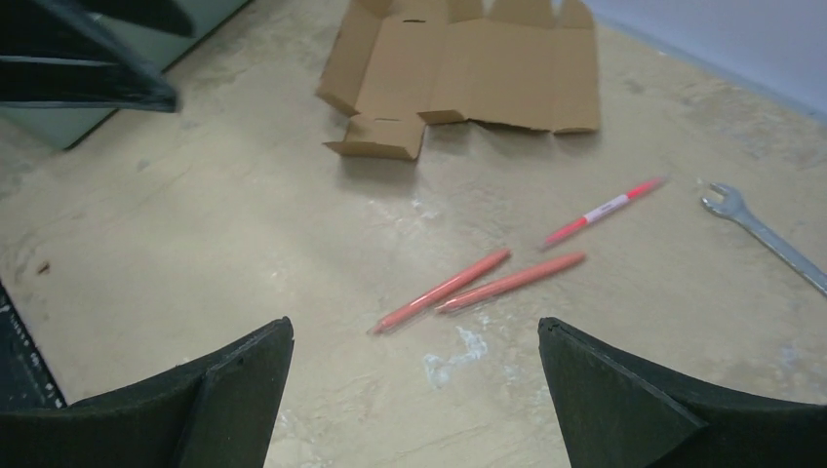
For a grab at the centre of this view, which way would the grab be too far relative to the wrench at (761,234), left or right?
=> Left
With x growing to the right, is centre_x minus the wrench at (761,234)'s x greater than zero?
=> No
